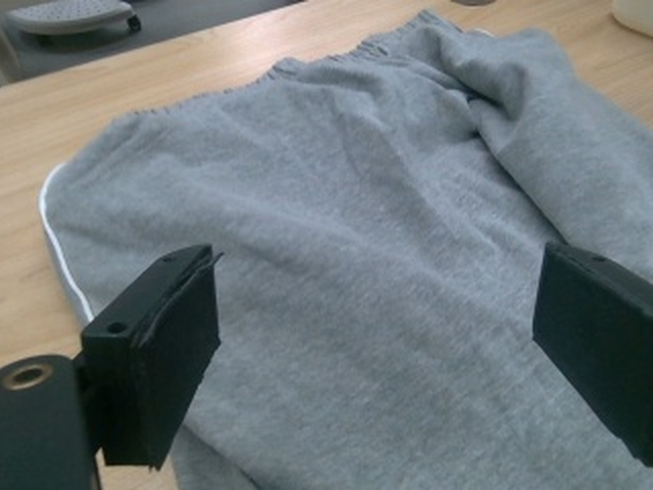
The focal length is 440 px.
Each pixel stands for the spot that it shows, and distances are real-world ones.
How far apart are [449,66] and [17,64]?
173.1 centimetres

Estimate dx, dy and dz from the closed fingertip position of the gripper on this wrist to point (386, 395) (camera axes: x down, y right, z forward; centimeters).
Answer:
(4.6, 1.1, 4.3)

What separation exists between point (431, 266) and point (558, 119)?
0.10m

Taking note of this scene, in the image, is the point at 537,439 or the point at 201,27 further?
the point at 201,27

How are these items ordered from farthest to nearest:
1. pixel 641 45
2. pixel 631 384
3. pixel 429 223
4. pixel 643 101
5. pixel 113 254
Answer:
1. pixel 641 45
2. pixel 643 101
3. pixel 429 223
4. pixel 113 254
5. pixel 631 384

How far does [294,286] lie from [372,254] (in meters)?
0.03

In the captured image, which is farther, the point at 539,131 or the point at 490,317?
the point at 539,131

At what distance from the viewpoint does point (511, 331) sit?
0.16 meters

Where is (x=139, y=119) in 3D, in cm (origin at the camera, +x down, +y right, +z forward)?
(-6.6, -9.8, 23.2)

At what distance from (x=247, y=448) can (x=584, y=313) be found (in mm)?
112

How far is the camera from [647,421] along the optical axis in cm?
6.7

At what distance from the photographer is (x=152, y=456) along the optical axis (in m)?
0.07

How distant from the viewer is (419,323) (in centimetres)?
16.3

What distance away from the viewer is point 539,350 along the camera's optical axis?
0.16m

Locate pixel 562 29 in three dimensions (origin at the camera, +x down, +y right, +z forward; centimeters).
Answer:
(-18.3, 20.0, 37.1)

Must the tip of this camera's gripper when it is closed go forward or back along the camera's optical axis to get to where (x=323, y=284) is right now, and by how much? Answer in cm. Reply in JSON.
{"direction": "forward", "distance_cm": 5.8}

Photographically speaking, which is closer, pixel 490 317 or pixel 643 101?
pixel 490 317

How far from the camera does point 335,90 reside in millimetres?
244

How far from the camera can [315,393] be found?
0.16 m

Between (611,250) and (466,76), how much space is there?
0.14m

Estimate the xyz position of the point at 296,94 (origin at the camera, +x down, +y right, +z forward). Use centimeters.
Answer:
(-8.2, -1.6, 24.1)

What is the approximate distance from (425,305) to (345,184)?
0.280ft

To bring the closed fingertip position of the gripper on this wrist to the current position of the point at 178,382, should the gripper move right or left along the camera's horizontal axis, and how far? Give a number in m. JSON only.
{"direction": "left", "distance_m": 0.036}

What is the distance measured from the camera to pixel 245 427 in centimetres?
14.9

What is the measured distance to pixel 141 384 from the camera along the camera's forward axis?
0.218ft

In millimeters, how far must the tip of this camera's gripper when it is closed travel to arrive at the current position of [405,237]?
109

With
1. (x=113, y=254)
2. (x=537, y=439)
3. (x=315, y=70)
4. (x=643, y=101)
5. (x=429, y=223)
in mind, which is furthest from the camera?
(x=643, y=101)
